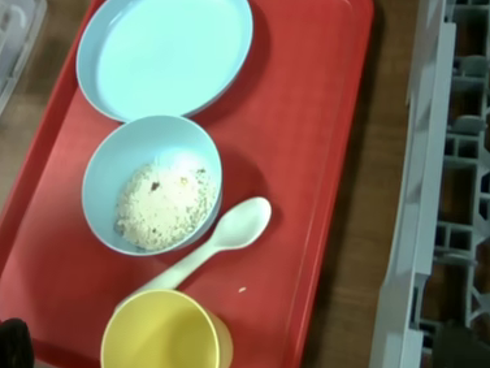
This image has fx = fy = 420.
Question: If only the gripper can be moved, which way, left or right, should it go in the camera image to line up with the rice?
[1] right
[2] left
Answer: 2

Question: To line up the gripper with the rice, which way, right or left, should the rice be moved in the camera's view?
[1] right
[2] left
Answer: 1

